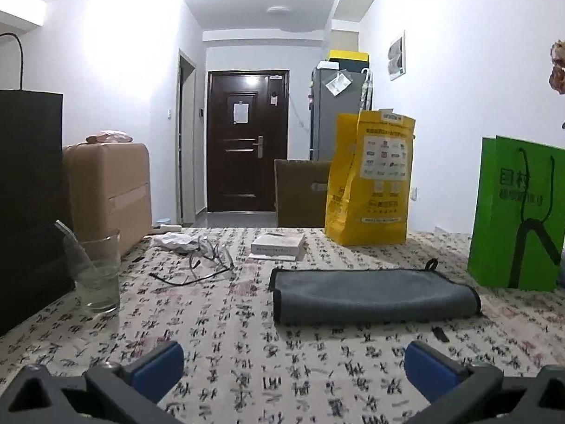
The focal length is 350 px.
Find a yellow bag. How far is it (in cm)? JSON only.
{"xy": [367, 181], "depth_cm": 72.8}
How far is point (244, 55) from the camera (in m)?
4.36
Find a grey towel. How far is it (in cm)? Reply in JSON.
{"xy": [371, 296], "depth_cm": 46.1}
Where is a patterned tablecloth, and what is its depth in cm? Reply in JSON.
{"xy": [250, 367], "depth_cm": 33.9}
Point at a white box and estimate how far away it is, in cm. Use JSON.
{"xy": [276, 246], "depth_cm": 69.1}
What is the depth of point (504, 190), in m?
0.51
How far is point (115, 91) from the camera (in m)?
2.50
